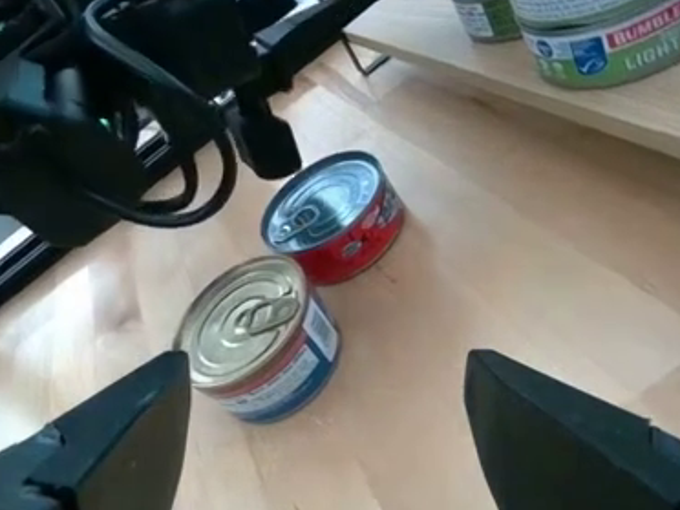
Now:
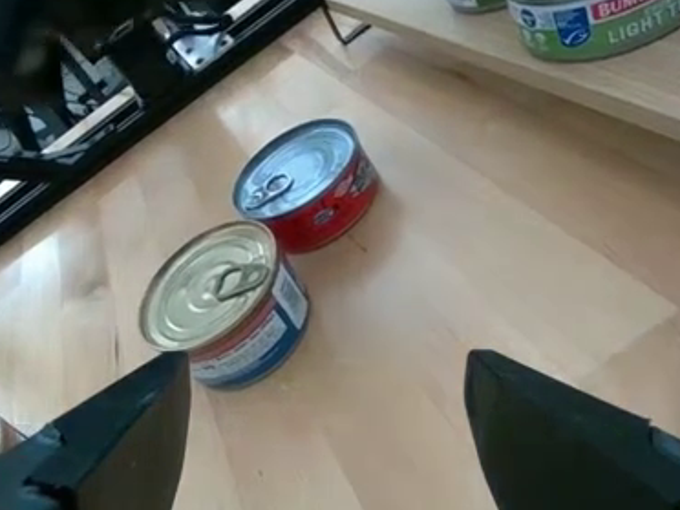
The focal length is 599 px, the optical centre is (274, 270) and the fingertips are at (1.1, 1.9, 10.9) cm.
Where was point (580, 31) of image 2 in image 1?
[596, 60]
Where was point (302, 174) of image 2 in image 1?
[329, 207]
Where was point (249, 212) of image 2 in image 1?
[278, 246]
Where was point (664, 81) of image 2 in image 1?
out of view
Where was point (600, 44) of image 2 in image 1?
[617, 71]
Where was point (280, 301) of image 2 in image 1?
[311, 335]
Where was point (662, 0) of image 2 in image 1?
[677, 27]
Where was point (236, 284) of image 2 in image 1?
[267, 318]
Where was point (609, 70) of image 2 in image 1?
[627, 96]
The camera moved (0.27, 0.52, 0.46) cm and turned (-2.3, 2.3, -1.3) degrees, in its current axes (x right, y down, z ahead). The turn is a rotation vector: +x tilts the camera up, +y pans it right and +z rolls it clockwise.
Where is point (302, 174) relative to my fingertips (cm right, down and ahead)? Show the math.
Same point in image 1: (329, 207)
Lens distortion: small
With the camera's turn undone = (329, 207) rotated by (2.3, -2.3, 1.3) degrees = (307, 184)
Shift in y = 184 − 174 = 10 px
Pixels from centre = 184 − 270 = -86 px
Depth = (focal length × move down − pixels from centre × move ahead) / shift = (599 × 0.52 − (-86) × 0.46) / 10 = (311.48 − (-39.56)) / 10 = 351.04 / 10 = 35.1 cm
Right of the camera = (x − centre x) × depth / focal length = (302 − 274) × 35.1 / 599 = 1.6 cm
Down from the camera = (y − centre y) × depth / focal length = (174 − 270) × 35.1 / 599 = -5.6 cm
From the fingertips = (right, down, depth) − fingertips = (1.6, -5.6, 35.1) − (1.1, 1.9, 10.9) = (0.5, -7.5, 24.2) cm
If I closed now, would that point be between the fingertips? no
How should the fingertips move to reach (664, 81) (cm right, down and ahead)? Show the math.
Same point in image 1: out of view, so can't triangulate
Depth ≈ 23.8 cm
Right of the camera ≈ 15.7 cm
Down from the camera ≈ -7.6 cm
From the fingertips = (right, down, depth) − fingertips = (15.7, -7.6, 23.8) − (1.1, 1.9, 10.9) = (14.6, -9.5, 12.9) cm
If I closed now, would that point be between the fingertips? no
